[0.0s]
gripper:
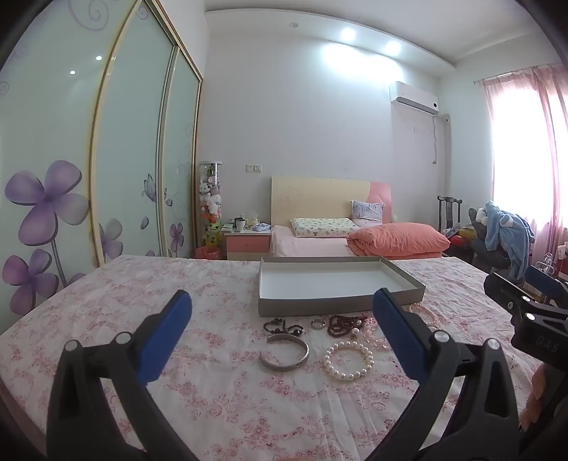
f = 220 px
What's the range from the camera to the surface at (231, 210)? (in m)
2.42 meters.
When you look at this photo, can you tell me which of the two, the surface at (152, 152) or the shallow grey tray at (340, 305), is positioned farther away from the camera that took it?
The surface at (152, 152).
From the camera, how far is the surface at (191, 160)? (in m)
2.16 meters.
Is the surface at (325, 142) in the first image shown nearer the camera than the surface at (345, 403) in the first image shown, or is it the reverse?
The surface at (345, 403) in the first image shown.
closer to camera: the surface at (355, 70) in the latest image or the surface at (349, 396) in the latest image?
The surface at (349, 396) in the latest image.
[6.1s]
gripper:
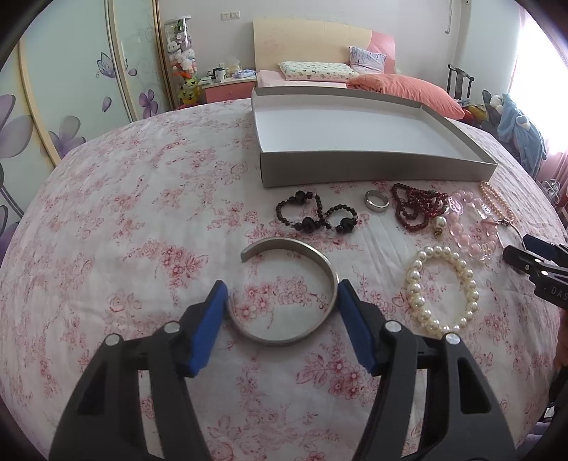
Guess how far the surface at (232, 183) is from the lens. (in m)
0.18 meters.
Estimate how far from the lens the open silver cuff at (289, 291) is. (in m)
0.12 meters.
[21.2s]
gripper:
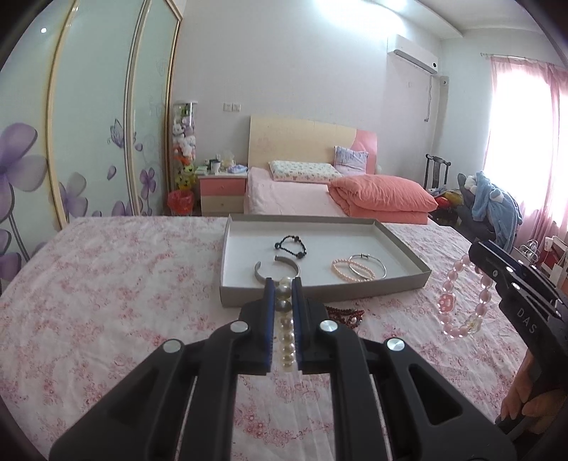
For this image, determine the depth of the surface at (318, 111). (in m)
2.09 meters.
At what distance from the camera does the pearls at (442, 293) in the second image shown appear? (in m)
0.12 meters.
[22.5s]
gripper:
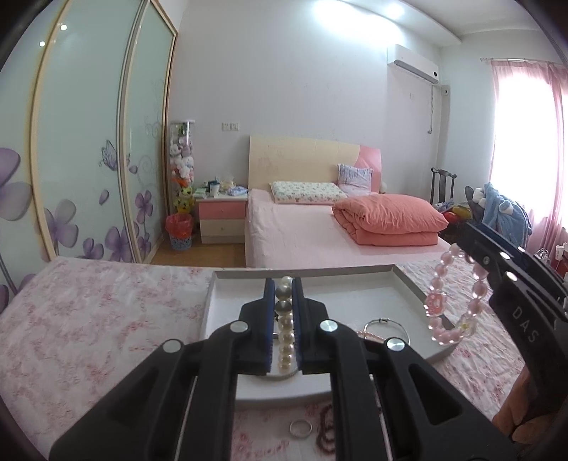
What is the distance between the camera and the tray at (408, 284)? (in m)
0.33 meters.
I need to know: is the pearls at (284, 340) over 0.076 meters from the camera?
Yes.
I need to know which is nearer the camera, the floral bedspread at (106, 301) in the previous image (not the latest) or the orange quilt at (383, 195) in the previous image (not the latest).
The floral bedspread.
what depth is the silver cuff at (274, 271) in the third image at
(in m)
0.32 meters.
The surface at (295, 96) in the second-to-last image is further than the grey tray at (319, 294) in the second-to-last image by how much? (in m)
1.71 meters.
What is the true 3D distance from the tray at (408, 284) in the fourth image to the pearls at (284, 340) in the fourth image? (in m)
0.31 meters.
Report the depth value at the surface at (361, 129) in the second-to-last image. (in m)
2.25 meters.
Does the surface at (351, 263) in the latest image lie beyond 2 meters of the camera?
No.
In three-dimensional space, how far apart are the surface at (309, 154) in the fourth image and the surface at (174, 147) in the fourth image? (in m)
1.32 meters.
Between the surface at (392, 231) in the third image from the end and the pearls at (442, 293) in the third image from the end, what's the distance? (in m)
0.06 meters.
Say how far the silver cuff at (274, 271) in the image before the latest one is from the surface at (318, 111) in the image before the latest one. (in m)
2.27 meters.
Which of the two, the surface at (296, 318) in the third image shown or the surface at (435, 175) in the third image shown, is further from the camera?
The surface at (435, 175) in the third image shown.
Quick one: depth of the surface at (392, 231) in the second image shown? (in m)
0.15 meters.
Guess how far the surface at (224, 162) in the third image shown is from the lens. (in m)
2.05 meters.
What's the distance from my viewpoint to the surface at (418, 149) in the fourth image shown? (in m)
2.36 meters.
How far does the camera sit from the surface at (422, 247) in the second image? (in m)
0.14 meters.
